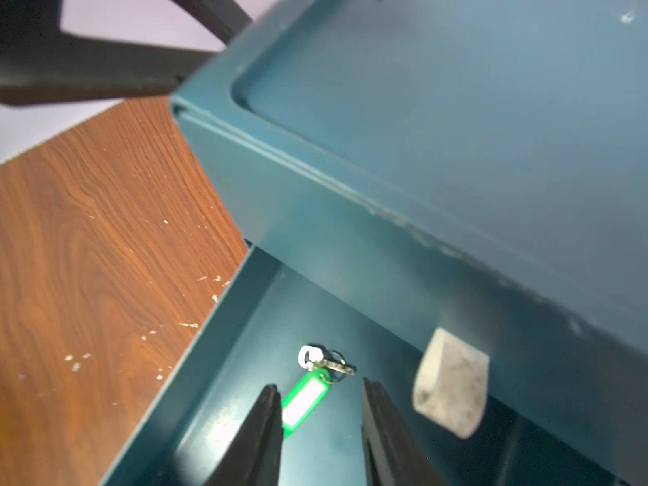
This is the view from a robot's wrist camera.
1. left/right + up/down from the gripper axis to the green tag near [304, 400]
0.1 centimeters to the left, 9.7 centimeters down
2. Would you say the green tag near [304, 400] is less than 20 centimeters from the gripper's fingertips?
yes
